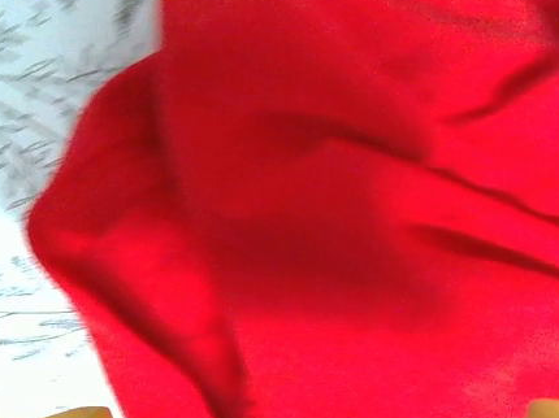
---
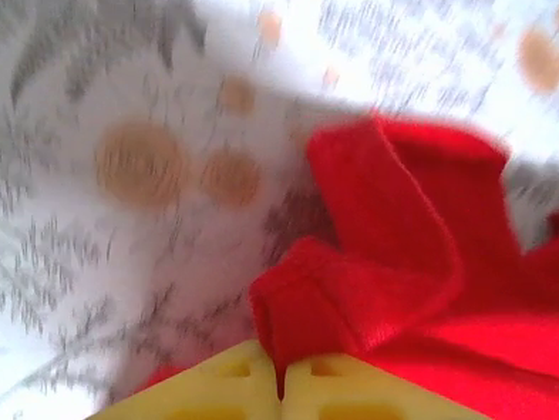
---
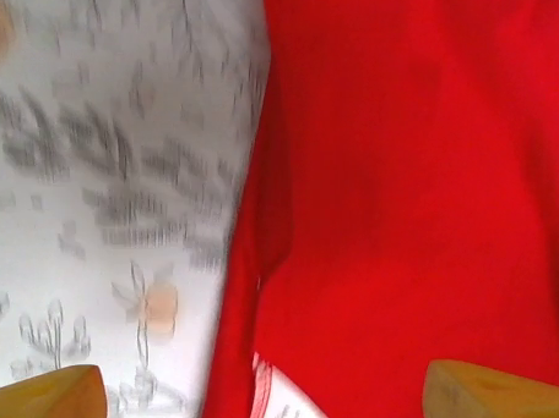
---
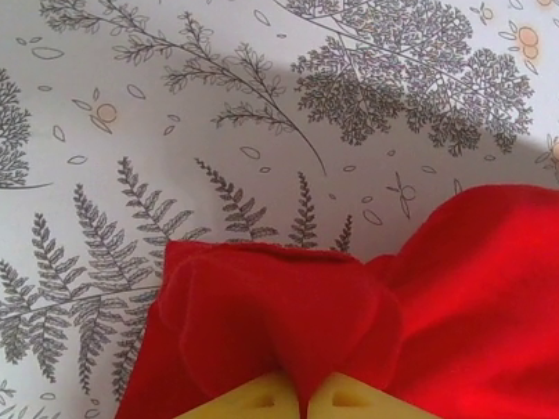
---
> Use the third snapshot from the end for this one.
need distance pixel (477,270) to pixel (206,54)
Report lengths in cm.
Best guess: 16.9 cm.
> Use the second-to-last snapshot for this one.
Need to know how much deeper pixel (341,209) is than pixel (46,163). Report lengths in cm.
Something like 2.7 cm.
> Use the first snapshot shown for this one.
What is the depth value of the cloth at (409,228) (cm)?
The depth is 14.2 cm.
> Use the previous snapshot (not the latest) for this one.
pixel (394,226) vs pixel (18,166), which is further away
Probably pixel (394,226).
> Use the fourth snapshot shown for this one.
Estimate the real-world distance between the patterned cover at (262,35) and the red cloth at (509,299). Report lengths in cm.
Roughly 15.0 cm in a straight line.
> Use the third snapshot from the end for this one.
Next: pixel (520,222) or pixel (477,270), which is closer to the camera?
I'd say pixel (477,270).
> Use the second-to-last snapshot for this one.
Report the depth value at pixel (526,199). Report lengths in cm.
It's 19.3 cm away.
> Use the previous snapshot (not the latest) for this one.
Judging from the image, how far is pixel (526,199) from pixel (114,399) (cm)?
Around 17.0 cm, point to point.
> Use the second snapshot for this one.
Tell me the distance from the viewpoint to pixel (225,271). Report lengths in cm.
Its depth is about 24.6 cm.
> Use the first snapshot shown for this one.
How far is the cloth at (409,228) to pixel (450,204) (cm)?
Around 1.5 cm.
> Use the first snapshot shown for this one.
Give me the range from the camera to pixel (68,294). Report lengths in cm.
Looks like 16.0 cm.
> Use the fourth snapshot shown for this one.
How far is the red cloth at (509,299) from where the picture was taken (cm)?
It's 21.2 cm away.
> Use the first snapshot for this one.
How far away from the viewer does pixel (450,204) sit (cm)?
Roughly 14.6 cm from the viewpoint.
